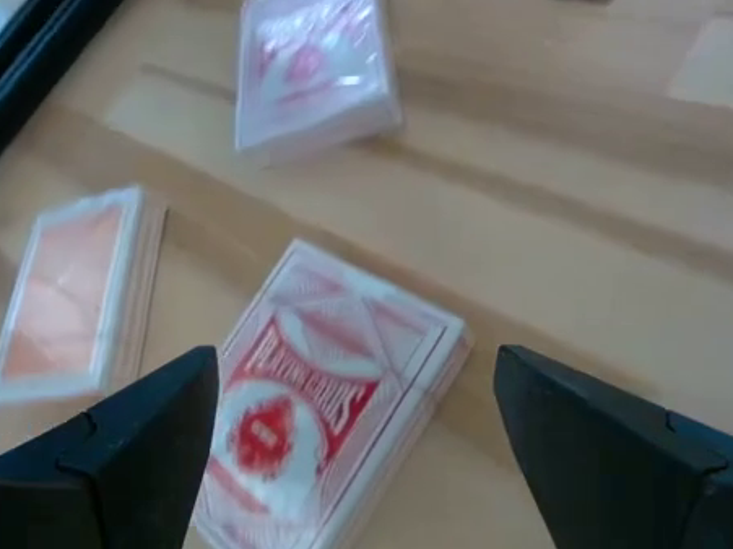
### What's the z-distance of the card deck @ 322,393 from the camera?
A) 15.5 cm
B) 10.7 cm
A

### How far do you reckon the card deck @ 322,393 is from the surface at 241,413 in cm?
2.7 cm.

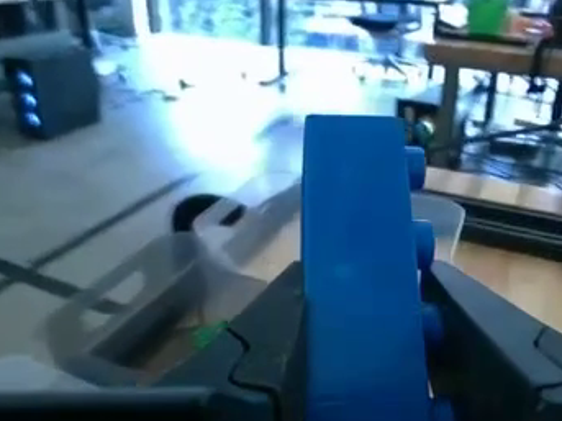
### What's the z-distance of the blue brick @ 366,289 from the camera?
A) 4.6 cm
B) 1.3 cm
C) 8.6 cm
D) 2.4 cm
C

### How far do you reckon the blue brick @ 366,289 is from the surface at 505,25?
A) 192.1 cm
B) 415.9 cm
A

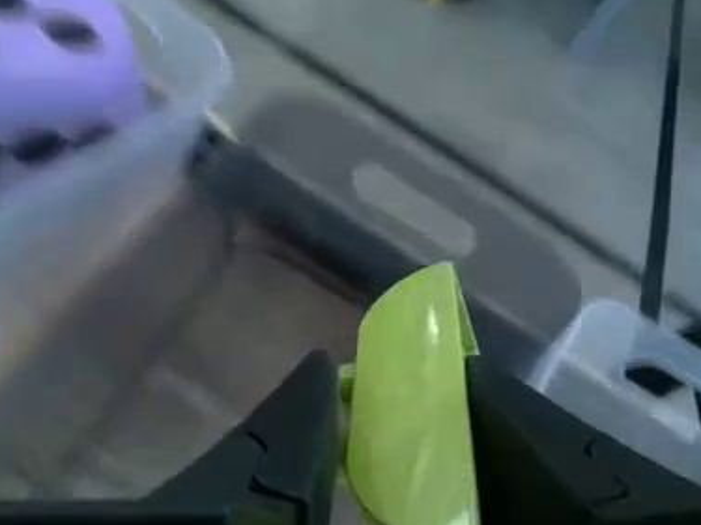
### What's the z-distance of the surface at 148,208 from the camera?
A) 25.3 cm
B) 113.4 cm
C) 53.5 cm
A

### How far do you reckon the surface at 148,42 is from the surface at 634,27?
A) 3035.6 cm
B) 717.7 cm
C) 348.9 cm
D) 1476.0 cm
C

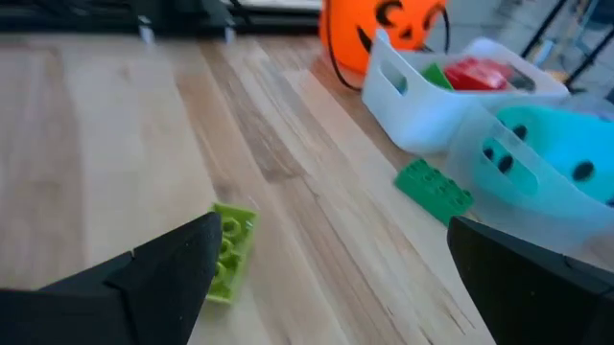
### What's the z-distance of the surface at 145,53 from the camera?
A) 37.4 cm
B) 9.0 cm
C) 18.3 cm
A

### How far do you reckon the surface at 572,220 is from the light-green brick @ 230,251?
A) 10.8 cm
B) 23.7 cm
B

